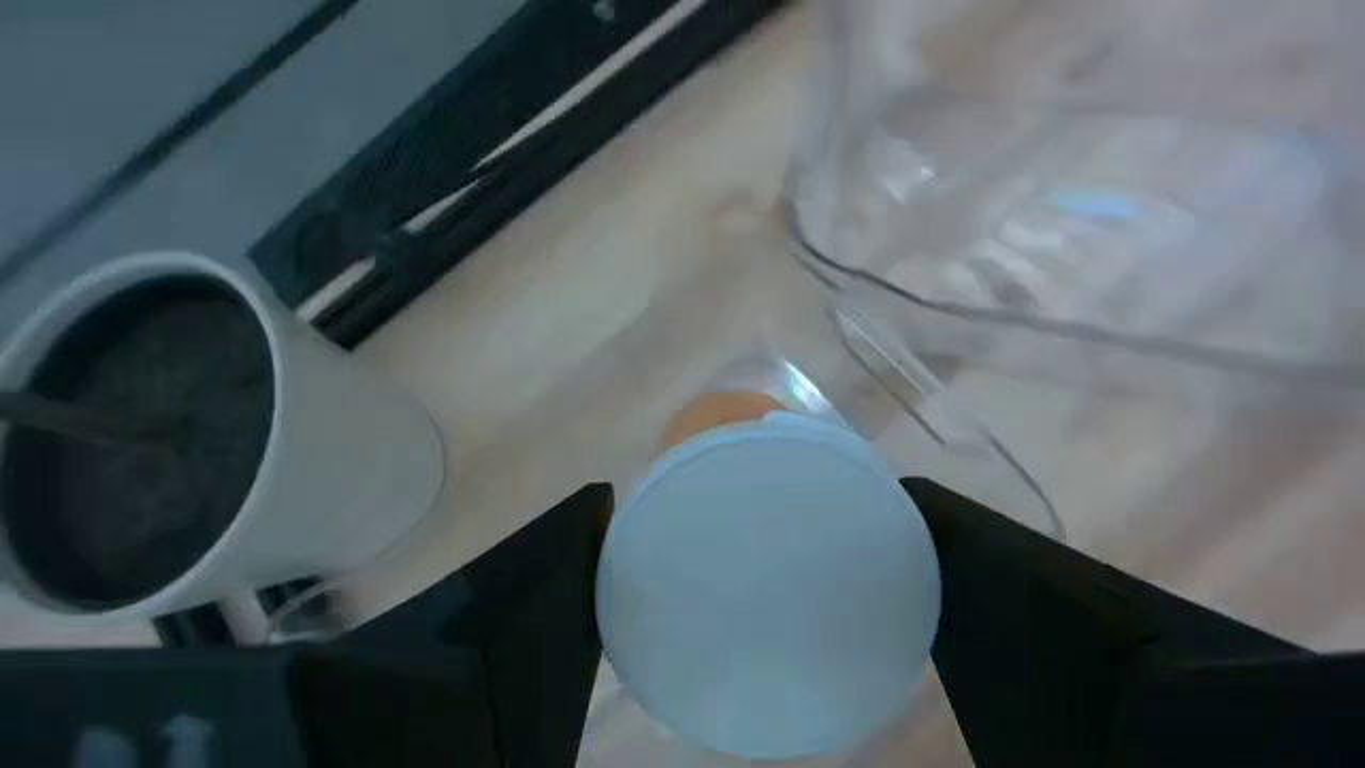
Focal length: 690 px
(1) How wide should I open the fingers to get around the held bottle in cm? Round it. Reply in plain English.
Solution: Side to side, the width of the held bottle is about 4 cm.
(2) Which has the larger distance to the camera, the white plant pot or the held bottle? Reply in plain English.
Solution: Of the white plant pot and the held bottle, the one sitting further away is the white plant pot.
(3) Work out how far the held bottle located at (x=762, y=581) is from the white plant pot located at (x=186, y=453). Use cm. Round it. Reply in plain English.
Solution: The distance of the held bottle from the white plant pot is about 25 cm.
